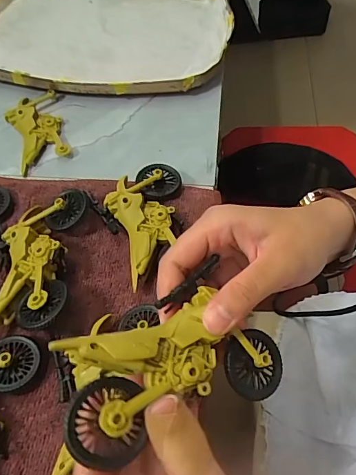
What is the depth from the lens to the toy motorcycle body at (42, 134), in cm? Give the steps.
Opposite edges: (8, 109), (27, 176)
Real span parallel to the image plane ≈ 6.7 cm
Span in the image = √((27 − 8)² + (176 − 109)²) = 70 px
Focal length ≈ 400 px
Distance = focal length × real span / span in the image = 400 × 6.7 / 70 = 38.3 cm
